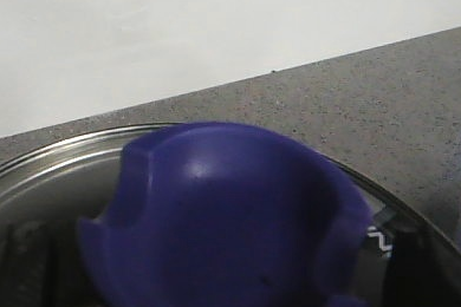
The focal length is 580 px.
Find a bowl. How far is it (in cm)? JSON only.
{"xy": [223, 242], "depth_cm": 12.3}
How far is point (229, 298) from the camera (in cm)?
11.2
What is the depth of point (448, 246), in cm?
18.1
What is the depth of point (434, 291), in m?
0.095
